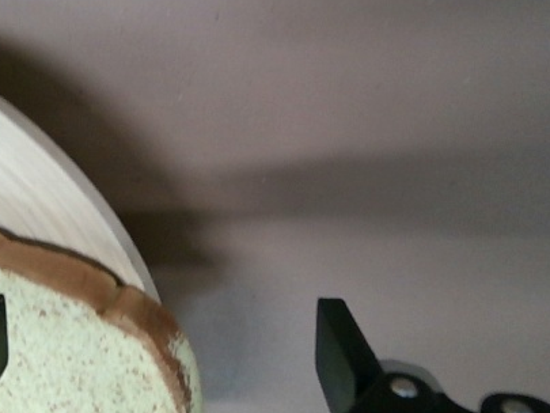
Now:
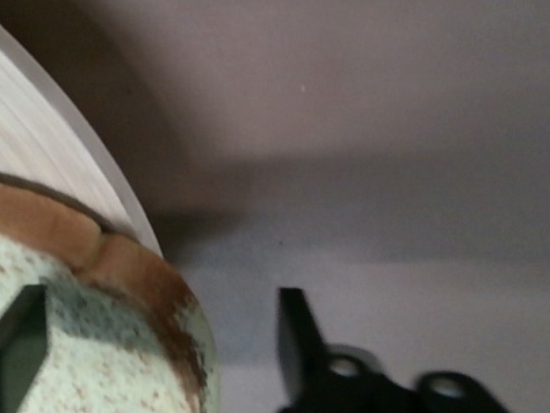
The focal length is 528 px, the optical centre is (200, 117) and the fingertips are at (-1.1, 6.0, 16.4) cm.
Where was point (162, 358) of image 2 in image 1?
[159, 377]
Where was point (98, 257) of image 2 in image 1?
[114, 303]
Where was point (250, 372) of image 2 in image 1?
[234, 405]
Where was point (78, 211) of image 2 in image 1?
[100, 270]
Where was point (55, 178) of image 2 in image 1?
[83, 245]
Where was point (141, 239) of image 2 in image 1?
[146, 291]
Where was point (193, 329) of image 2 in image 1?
[182, 356]
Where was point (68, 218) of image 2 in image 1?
[93, 274]
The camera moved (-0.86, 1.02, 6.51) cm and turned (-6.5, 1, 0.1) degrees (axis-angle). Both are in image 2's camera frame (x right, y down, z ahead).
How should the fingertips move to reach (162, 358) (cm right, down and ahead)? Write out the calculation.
Same point in image 1: (159, 377)
Lens distortion: small
With the camera's turn undone = (159, 377) rotated by (6.5, -1, -0.1) degrees = (152, 307)
Shift in y = 307 − 358 = -51 px
Pixels from centre = 307 − 117 = 190 px
Depth = (focal length × move down − pixels from centre × move ahead) ÷ shift = (528 × 1.02 − 190 × 6.51) ÷ (-51) = (538.56 − 1236.9) ÷ (-51) = -698.34 ÷ (-51) = 13.7 cm
Right of the camera = (x − centre x) × depth ÷ focal length = (162 − 200) × 13.7 ÷ 528 = -1.0 cm
Down from the camera = (y − centre y) × depth ÷ focal length = (358 − 117) × 13.7 ÷ 528 = 6.3 cm
Offset = (right, down, depth) − fingertips = (-1.0, 6.3, 13.7) − (-1.1, 6.0, 16.4) = (0.1, 0.3, -2.7) cm
Would the fingertips close on that exact spot? maybe
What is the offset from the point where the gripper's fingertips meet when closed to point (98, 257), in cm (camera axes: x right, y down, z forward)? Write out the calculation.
Same point in image 1: (114, 303)
Lens distortion: small
With the camera's turn undone = (114, 303) rotated by (6.5, -1, -0.1) degrees = (108, 239)
Shift in y = 239 − 257 = -18 px
Pixels from centre = 239 − 117 = 122 px
Depth = (focal length × move down − pixels from centre × move ahead) ÷ shift = (528 × 1.02 − 122 × 6.51) ÷ (-18) = (538.56 − 794.22) ÷ (-18) = -255.66 ÷ (-18) = 14.2 cm
Right of the camera = (x − centre x) × depth ÷ focal length = (98 − 200) × 14.2 ÷ 528 = -2.7 cm
Down from the camera = (y − centre y) × depth ÷ focal length = (257 − 117) × 14.2 ÷ 528 = 3.8 cm
Offset = (right, down, depth) − fingertips = (-2.7, 3.8, 14.2) − (-1.1, 6.0, 16.4) = (-1.6, -2.2, -2.2) cm
Would the fingertips close on that exact spot? no
